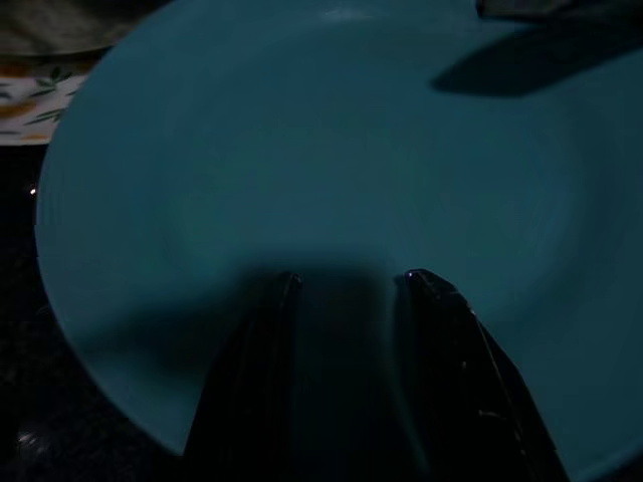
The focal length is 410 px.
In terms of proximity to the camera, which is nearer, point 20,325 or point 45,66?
point 20,325

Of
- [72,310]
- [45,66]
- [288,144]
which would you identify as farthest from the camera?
[45,66]

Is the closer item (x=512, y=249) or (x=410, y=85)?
(x=512, y=249)

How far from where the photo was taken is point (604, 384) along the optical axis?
0.09 meters

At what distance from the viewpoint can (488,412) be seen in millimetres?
67

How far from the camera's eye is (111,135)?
142mm

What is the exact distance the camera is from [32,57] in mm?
199

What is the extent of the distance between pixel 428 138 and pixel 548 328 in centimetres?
7.2

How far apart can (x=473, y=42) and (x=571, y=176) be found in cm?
6.6

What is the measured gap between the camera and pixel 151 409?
97 millimetres

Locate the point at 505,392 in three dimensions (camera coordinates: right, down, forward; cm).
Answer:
(3.2, 2.6, 6.9)

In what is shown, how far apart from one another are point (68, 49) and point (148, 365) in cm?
17.2

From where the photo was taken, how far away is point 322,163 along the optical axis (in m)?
0.14

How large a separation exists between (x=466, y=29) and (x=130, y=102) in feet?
0.43

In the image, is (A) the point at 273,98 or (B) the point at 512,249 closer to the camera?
(B) the point at 512,249

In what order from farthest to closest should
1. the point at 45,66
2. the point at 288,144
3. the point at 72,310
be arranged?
the point at 45,66, the point at 288,144, the point at 72,310

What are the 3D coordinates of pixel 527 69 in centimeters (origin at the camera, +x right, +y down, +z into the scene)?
(7.5, -6.2, 14.4)

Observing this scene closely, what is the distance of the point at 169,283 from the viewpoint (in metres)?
0.12

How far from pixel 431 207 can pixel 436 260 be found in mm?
19

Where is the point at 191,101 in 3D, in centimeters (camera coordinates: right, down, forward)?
(-5.2, -5.5, 15.8)

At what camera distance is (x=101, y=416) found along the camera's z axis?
4.57 inches

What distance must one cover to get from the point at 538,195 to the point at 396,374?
7.3 centimetres

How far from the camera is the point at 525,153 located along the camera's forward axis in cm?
13.2
